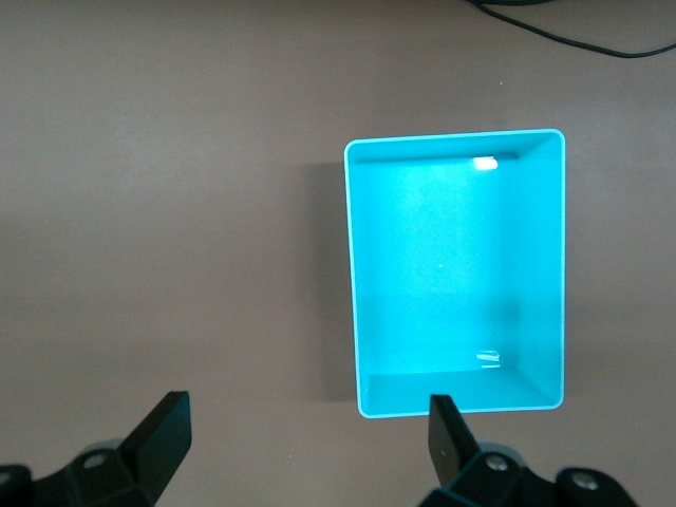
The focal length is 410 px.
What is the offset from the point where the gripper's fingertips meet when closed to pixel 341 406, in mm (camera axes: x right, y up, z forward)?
(12, -154, 415)

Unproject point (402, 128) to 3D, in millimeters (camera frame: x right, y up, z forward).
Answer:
(81, 166, 534)

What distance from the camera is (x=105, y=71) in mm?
533

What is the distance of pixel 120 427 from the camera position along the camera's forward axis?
590 mm

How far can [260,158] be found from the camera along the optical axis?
542mm

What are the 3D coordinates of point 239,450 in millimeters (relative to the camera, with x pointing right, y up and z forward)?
(-147, -284, 590)

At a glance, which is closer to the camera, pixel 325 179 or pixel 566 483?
pixel 566 483

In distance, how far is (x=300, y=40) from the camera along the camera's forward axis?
1.718ft

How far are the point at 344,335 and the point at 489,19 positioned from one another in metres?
0.454

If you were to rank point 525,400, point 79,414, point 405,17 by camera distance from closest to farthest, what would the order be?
point 525,400, point 405,17, point 79,414

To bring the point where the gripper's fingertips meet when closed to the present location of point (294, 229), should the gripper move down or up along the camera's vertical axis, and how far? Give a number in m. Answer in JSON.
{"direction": "up", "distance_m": 0.094}

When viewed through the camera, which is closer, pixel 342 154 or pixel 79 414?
pixel 342 154

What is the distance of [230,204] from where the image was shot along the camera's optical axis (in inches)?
21.64

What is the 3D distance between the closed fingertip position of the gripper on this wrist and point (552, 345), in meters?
0.392

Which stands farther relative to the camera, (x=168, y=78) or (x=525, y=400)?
(x=168, y=78)

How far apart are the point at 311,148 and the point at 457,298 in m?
0.282

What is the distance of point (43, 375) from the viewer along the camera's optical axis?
583 millimetres

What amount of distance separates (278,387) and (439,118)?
0.427m

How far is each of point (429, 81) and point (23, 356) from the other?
0.680 metres

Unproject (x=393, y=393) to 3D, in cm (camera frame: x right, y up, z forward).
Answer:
(6.7, -17.6, 51.9)

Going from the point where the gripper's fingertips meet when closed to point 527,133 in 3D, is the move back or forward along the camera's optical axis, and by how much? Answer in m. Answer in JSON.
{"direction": "forward", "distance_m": 0.246}

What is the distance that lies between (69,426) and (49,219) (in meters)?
0.301

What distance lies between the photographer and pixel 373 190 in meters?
0.541

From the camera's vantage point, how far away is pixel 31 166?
0.549 m

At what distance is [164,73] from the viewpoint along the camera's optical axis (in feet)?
1.744

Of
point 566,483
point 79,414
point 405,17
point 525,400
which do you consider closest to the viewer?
point 566,483

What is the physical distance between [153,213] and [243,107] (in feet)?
0.618
